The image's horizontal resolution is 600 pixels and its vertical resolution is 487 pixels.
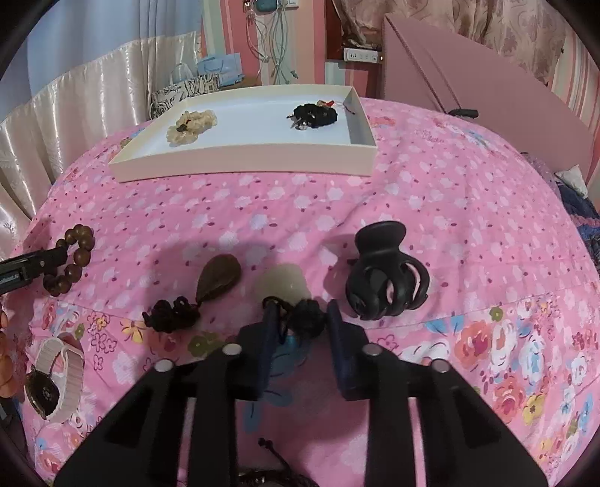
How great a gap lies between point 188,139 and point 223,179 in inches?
5.12

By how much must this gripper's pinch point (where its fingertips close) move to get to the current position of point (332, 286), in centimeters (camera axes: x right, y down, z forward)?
(1.9, -1.1, 1.5)

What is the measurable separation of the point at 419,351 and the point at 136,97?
0.76m

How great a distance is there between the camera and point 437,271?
0.480ft

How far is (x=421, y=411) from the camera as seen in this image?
48 mm

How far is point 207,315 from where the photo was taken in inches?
5.22

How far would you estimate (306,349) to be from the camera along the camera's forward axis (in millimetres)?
119

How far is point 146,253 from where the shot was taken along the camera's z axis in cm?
16.6

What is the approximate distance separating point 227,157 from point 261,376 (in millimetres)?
206

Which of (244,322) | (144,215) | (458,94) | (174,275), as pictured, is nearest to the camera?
(244,322)

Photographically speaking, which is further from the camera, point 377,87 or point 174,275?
point 377,87

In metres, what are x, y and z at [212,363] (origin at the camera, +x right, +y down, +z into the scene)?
(-0.027, 0.036, 0.061)

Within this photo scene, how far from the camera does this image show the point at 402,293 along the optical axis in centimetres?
11.3

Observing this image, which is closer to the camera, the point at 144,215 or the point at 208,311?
the point at 208,311

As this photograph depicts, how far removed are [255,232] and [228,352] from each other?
0.383ft

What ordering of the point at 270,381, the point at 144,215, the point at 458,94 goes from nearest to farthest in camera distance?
the point at 270,381 → the point at 144,215 → the point at 458,94

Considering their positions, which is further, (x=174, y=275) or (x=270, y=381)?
(x=174, y=275)

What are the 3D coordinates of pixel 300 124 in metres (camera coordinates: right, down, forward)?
(0.000, -0.161, 0.277)

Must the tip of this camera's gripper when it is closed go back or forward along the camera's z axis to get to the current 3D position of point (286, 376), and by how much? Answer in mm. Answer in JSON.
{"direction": "back", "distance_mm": 19}

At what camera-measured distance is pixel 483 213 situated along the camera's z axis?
0.584 feet

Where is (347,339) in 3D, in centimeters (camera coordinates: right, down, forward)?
(1.7, 3.5, 7.9)

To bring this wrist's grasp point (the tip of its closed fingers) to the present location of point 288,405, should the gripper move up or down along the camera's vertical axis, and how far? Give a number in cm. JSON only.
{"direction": "down", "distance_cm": 4.7}

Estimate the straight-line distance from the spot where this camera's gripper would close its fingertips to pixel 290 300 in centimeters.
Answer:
1.0

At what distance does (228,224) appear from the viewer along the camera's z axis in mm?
181

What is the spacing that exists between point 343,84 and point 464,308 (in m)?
1.07

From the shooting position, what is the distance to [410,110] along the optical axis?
32.8cm
